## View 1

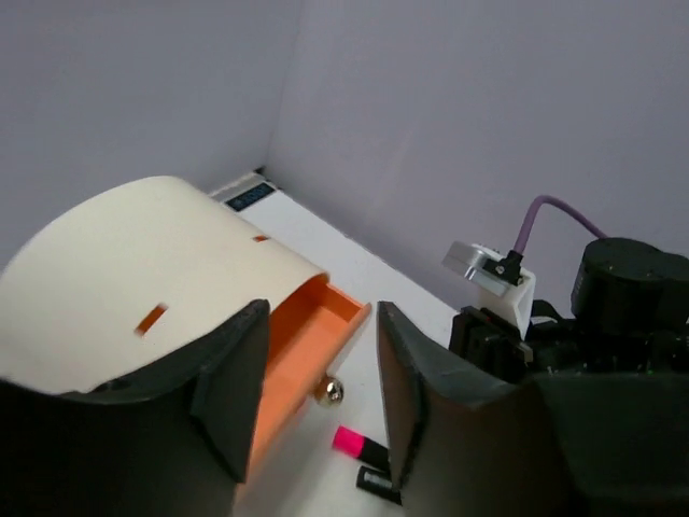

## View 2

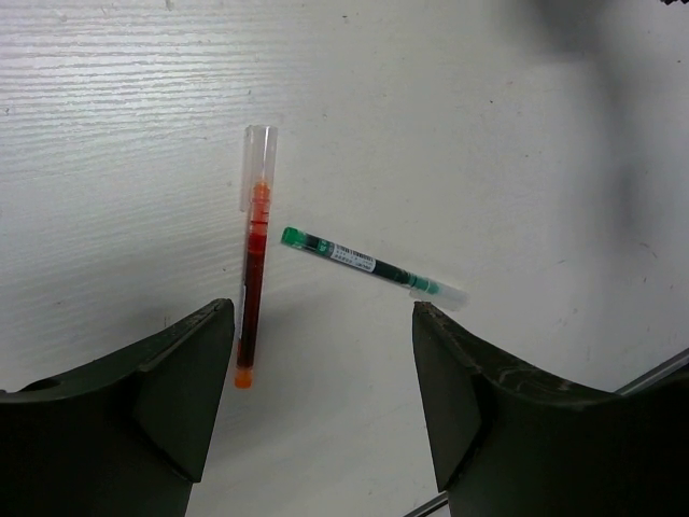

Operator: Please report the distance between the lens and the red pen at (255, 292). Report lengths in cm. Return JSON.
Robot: {"answer_cm": 22.7}
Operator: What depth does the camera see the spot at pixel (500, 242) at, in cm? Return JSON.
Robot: {"answer_cm": 30.8}
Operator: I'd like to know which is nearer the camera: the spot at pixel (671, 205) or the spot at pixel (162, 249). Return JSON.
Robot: {"answer": "spot at pixel (162, 249)"}
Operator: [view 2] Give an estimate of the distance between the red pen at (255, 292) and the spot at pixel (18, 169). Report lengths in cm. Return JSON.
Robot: {"answer_cm": 11.8}
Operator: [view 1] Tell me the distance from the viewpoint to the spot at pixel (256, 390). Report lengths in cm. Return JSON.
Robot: {"answer_cm": 12.9}
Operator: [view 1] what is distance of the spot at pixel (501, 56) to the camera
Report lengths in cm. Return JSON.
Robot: {"answer_cm": 55.2}
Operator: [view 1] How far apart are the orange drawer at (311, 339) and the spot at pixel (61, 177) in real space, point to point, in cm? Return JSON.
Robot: {"answer_cm": 34.5}
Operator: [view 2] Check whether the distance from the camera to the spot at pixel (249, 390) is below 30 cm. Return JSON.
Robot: {"answer": true}
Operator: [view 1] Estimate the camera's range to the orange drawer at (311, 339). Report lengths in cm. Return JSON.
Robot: {"answer_cm": 37.4}
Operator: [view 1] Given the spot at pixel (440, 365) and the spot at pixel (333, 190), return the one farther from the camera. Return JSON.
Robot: {"answer": "spot at pixel (333, 190)"}
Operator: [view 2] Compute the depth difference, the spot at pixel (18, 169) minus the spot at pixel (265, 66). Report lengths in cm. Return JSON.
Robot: {"answer_cm": -3.6}
